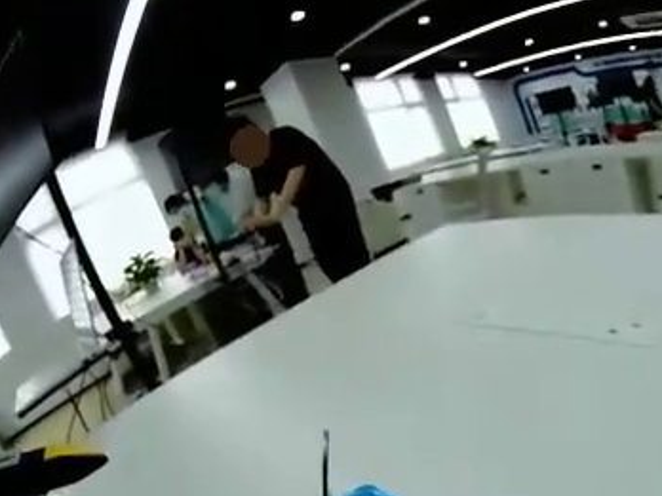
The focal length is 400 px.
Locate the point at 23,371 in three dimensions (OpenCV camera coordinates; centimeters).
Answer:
(-329.8, 108.7, 324.6)

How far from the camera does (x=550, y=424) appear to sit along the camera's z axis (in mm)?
279

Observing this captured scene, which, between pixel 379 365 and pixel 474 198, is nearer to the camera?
pixel 379 365

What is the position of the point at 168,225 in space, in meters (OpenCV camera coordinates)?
(-1.826, -0.328, 4.339)

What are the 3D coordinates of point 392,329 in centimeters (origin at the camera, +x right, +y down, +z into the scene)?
(9.3, 12.0, 58.7)

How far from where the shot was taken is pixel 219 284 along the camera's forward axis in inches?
83.31

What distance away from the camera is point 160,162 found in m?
4.350

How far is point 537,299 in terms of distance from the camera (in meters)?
0.518

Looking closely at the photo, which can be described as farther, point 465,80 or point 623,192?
point 465,80

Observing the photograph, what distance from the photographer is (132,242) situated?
161.09 inches

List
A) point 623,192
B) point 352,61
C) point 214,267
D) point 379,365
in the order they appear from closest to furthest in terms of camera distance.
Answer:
point 379,365 < point 623,192 < point 214,267 < point 352,61

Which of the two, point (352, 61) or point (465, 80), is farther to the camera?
point (465, 80)

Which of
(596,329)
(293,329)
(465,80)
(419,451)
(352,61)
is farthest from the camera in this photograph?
(465,80)

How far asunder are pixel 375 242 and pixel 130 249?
8.636ft

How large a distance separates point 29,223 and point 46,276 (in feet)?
2.078

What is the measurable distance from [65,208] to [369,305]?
777mm

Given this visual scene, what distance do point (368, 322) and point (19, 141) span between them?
0.785m

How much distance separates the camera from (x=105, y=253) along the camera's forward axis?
3.923m

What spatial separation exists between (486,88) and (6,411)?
826.1 cm

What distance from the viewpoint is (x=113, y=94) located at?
9.019 feet

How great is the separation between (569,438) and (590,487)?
0.187 ft

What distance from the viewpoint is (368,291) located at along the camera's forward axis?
819 millimetres

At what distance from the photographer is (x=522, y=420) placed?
0.298 m
